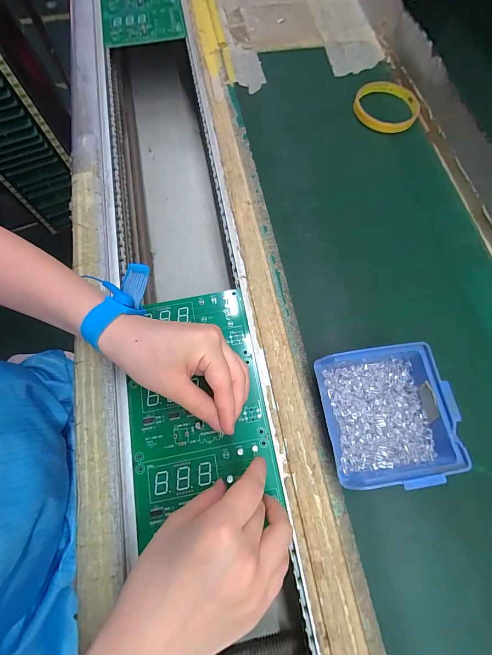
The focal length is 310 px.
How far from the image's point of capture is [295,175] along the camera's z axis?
1.241 ft

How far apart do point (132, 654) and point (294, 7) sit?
78.7 centimetres

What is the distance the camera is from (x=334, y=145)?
40.6 centimetres

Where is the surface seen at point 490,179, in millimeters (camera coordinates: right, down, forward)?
(259, -157, 331)

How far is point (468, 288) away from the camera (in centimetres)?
32.7

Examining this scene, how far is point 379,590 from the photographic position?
0.787 feet

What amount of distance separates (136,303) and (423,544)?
0.31 m

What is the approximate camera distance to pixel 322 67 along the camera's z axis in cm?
45.6

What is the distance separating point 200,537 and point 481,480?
245mm

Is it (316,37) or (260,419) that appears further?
(316,37)

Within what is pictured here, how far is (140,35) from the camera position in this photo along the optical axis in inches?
19.96

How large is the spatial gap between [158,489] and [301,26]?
2.164ft

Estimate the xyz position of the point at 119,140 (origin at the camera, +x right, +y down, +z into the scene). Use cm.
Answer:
(-18.6, -27.5, 45.9)

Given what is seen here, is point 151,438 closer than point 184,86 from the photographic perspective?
Yes

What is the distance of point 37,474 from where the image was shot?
10.63 inches

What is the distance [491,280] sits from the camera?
1.070 ft

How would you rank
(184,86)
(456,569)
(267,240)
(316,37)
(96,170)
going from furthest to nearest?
(184,86), (316,37), (96,170), (267,240), (456,569)

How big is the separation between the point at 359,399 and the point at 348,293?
0.12 m

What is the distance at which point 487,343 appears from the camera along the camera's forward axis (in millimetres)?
307

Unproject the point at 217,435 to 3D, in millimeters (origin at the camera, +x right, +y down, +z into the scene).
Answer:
(-26, 100, 289)

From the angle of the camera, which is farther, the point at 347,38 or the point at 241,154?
the point at 347,38

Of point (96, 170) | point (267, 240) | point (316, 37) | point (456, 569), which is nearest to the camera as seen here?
point (456, 569)

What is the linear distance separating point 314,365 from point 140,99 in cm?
64.6
